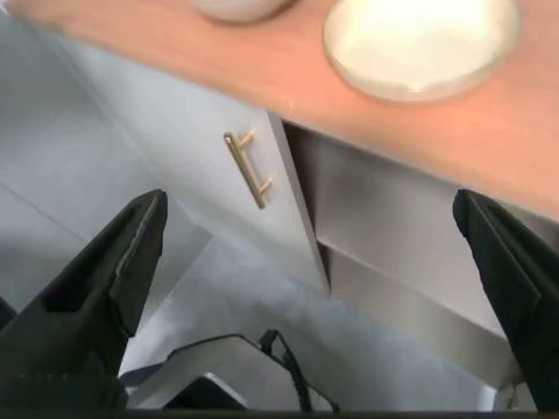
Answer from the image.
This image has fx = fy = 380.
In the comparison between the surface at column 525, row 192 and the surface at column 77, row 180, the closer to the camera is the surface at column 525, row 192.
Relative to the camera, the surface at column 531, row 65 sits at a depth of 0.304 metres.
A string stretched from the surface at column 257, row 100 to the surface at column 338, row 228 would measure 0.371 metres.
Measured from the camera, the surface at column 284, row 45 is 0.377 metres away.
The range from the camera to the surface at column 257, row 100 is 0.347 metres.
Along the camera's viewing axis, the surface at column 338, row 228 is 0.671 metres out.
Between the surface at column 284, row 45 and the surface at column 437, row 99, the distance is 0.162 metres.
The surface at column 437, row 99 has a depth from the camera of 0.298 metres.
